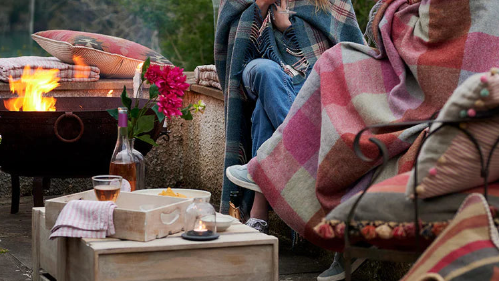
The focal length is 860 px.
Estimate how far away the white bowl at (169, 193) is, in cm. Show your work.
Edges: (136, 190), (210, 197)
Actual span ≈ 26.8 cm
Apparent span = √((210 − 136)² + (197 − 190)²) = 74 px
Depth = focal length × actual span / apparent span = 860 × 26.8 / 74 = 311.5 cm
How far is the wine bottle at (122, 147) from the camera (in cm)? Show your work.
Edges: (124, 107), (124, 179)
Actual span ≈ 26.6 cm
Apparent span = 179 − 107 = 72 px
Depth = focal length × actual span / apparent span = 860 × 26.6 / 72 = 317.7 cm
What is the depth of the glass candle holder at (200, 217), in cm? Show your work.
Edges: (200, 198), (200, 241)
Actual span ≈ 14.0 cm
Apparent span = 241 − 198 = 43 px
Depth = focal length × actual span / apparent span = 860 × 14.0 / 43 = 280.0 cm
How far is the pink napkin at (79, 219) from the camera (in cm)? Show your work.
Edges: (50, 230), (115, 232)
Actual span ≈ 20.7 cm
Apparent span = √((115 − 50)² + (232 − 230)²) = 65 px
Depth = focal length × actual span / apparent span = 860 × 20.7 / 65 = 273.9 cm
